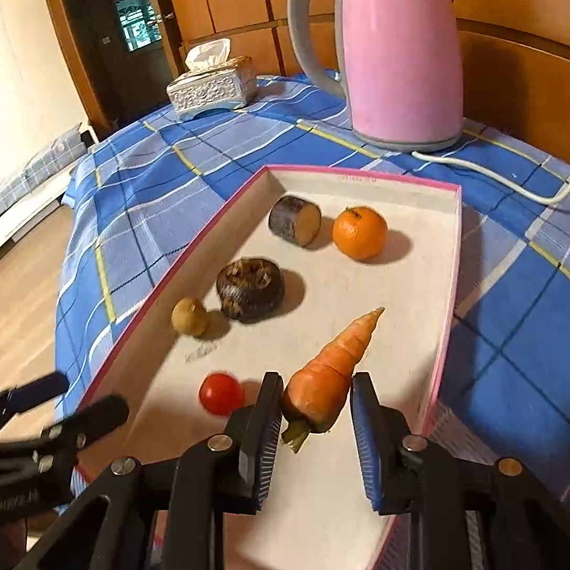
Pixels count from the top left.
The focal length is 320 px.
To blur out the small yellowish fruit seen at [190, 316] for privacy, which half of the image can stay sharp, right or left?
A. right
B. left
A. right
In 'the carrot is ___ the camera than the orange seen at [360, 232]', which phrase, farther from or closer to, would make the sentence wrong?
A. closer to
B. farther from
B. farther from
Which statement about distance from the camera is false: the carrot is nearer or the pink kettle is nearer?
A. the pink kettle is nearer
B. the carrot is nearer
A. the pink kettle is nearer
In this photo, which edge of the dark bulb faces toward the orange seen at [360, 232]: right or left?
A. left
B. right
B. right
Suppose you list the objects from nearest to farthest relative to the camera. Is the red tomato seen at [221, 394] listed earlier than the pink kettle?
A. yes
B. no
A. yes
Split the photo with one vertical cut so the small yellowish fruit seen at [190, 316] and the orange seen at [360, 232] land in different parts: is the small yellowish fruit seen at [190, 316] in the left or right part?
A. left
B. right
A. left
